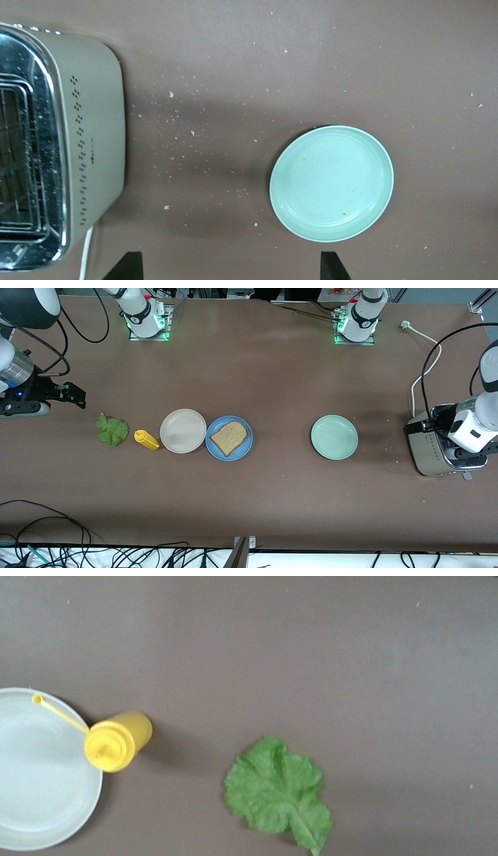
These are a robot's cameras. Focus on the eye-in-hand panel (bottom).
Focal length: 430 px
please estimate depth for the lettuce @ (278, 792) roughly 544 millimetres
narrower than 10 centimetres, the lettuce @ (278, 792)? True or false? false
